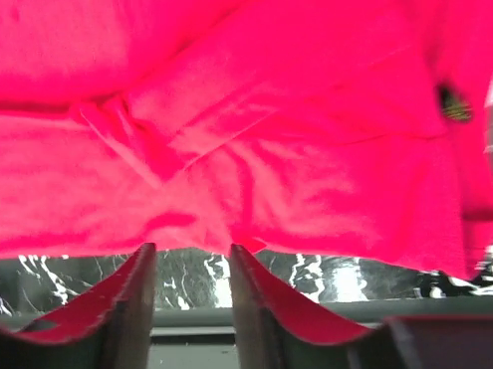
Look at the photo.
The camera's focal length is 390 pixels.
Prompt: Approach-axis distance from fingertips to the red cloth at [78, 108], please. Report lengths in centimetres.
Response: Approximately 12.1 centimetres.

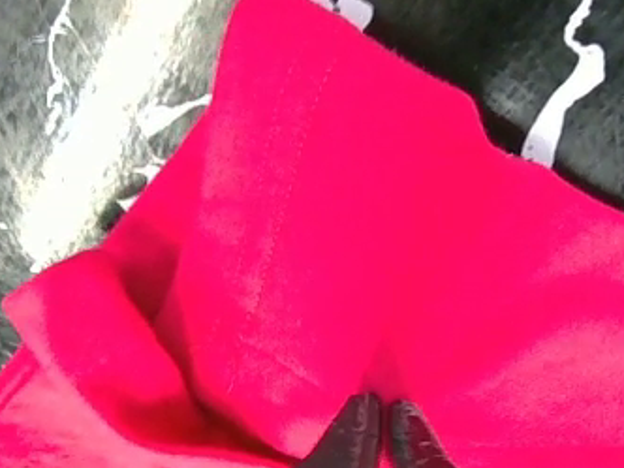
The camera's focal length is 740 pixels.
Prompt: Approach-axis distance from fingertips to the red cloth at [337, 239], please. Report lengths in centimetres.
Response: Approximately 4.1 centimetres.

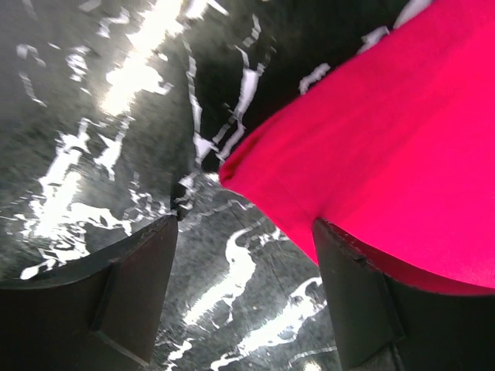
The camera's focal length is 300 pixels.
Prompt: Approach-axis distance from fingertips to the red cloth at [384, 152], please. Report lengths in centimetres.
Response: Approximately 1.6 centimetres.

